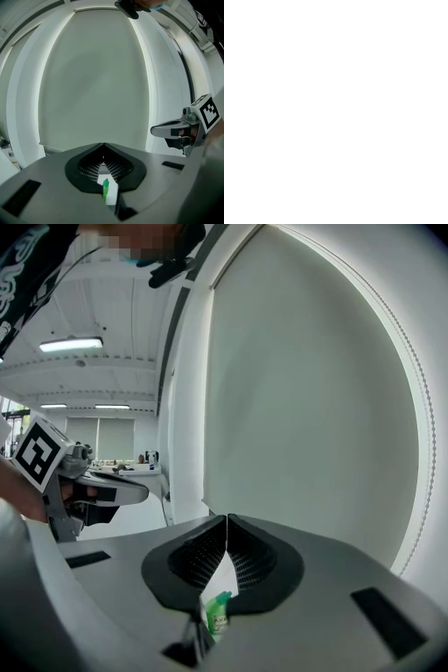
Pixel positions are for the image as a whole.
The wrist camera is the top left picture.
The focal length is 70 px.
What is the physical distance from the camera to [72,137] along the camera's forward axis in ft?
1.240

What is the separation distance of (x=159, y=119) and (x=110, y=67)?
0.454m

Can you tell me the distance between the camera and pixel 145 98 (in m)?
0.420

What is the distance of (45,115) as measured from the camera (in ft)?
1.153

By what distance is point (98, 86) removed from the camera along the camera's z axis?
383 millimetres

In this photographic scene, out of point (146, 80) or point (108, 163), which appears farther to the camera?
point (146, 80)

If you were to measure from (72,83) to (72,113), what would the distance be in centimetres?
19.4

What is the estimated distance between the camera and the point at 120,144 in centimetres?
41.7

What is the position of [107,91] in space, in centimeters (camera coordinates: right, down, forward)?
(-2.9, -12.7, 39.0)

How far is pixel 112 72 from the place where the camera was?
38.8cm

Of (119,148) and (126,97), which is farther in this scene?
(126,97)

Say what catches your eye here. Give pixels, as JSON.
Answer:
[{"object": "bottle", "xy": [105, 188]}]

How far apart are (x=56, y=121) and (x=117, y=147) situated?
474 mm

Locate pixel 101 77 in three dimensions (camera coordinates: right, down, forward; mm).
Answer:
(-63, -216, 382)

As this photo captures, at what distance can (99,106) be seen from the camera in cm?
38.9

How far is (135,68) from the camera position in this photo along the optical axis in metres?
0.403

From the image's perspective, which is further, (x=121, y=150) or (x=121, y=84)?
(x=121, y=84)

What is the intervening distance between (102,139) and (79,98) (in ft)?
0.998
